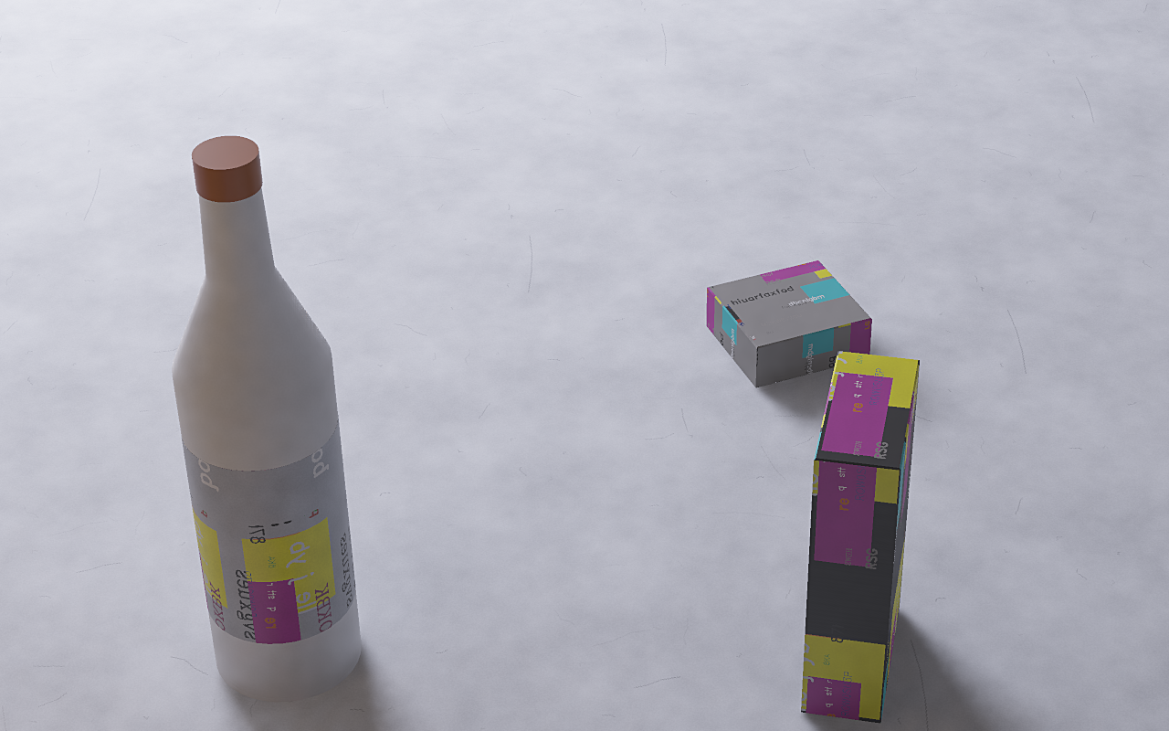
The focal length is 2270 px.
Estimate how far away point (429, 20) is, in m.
1.773
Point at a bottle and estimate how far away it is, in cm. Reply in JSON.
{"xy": [263, 452], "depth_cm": 106.6}
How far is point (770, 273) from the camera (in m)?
1.418
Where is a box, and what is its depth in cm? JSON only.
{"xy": [786, 323], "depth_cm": 137.3}
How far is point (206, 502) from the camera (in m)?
1.094
